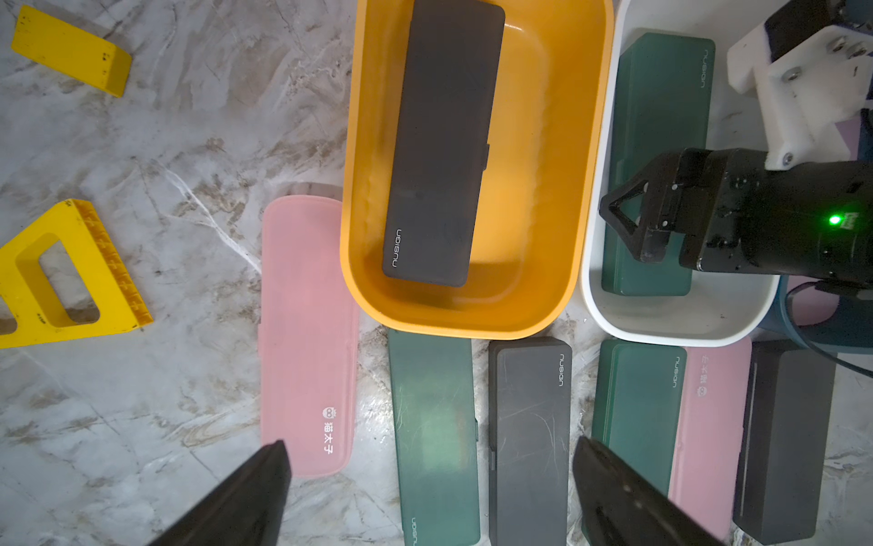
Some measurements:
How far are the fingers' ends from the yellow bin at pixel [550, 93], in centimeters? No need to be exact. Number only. 27
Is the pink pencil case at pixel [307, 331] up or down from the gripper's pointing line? down
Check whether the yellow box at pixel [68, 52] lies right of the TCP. nope
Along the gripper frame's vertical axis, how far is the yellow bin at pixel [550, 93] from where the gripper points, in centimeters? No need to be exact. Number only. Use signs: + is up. +10
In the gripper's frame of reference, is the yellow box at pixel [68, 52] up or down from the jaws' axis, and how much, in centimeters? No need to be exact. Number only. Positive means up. +13
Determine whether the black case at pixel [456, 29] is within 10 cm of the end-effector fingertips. nope
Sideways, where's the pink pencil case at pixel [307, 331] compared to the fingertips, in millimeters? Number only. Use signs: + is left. +101
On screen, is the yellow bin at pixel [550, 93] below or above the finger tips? above
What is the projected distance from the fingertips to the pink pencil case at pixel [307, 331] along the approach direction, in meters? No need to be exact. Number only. 0.14
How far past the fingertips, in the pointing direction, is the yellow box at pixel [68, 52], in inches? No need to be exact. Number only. 8
